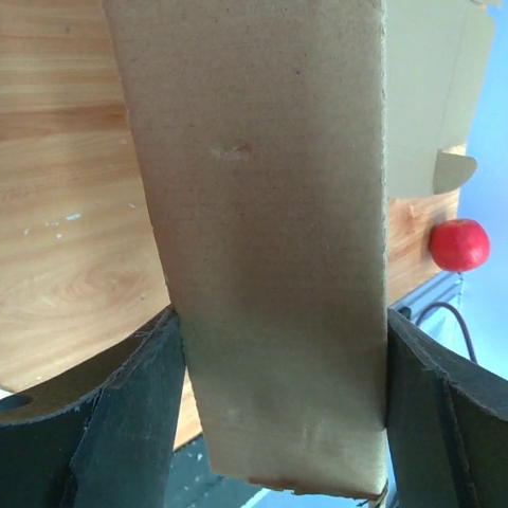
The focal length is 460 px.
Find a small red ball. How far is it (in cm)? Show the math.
Location: (458, 237)
Opposite edges: (429, 245), (489, 245)
Apparent size = 489 - 429 = 60 px
Physical size: about 8.0 cm
Distance from the camera = focal length * physical size / apparent size = 460 * 8.0 / 60 = 61.3 cm
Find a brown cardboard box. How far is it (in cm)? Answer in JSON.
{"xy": [252, 74], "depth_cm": 9.7}
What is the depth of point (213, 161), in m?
0.107
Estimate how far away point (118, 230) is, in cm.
28.9
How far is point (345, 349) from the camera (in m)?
0.122
